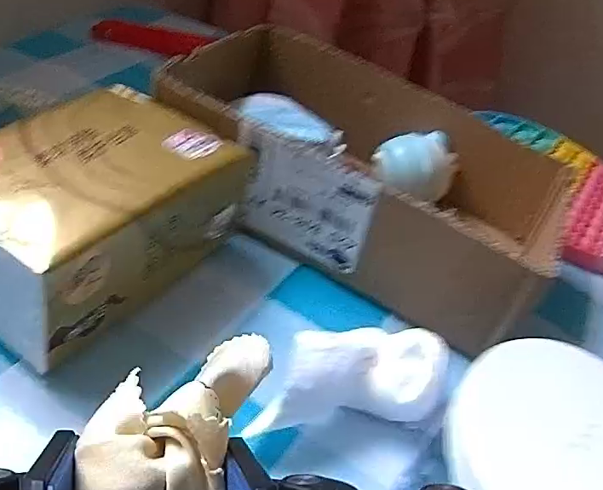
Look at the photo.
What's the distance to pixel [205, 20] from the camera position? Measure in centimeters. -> Approximately 75.5 centimeters.
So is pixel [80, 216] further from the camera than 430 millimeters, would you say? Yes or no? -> No.
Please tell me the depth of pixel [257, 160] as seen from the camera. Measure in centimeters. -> Approximately 31.7 centimeters.
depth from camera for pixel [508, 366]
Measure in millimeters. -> Approximately 214 millimeters.
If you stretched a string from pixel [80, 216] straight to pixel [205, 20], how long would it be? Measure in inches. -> Approximately 23.2 inches.
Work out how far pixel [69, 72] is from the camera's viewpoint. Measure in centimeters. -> Approximately 46.1 centimeters.
